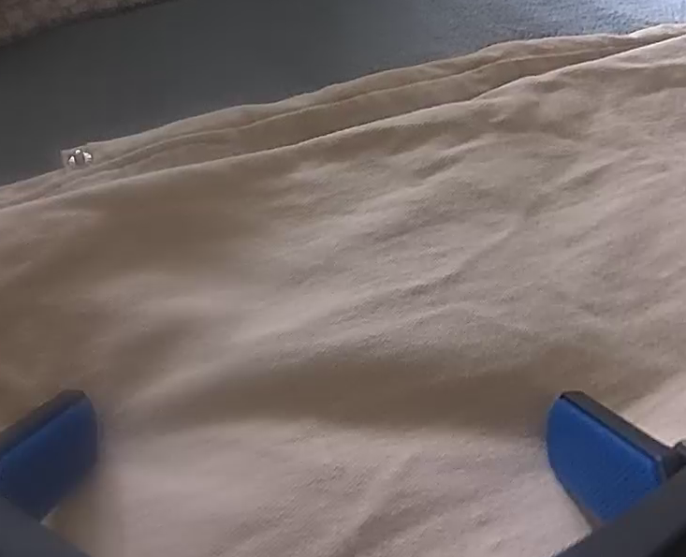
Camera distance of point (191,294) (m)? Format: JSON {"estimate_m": 0.167}
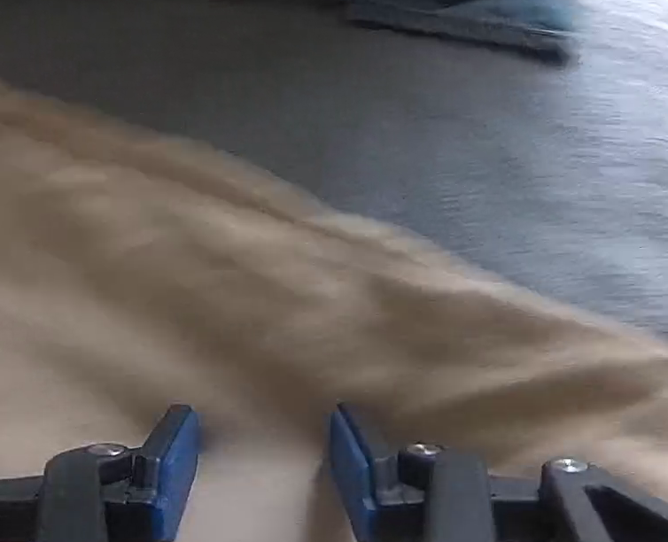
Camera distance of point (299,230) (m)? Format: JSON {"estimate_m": 0.198}
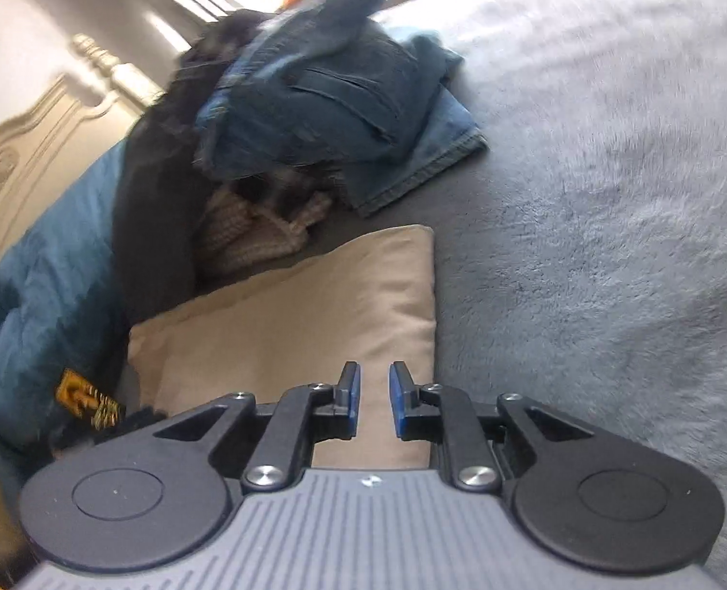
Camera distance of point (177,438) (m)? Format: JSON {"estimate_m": 0.072}
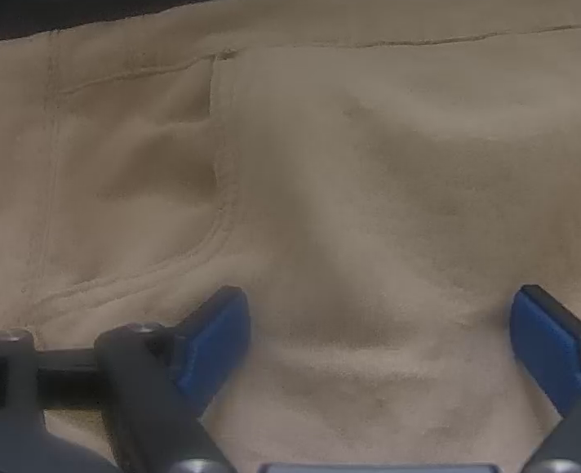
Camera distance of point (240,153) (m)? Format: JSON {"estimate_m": 0.181}
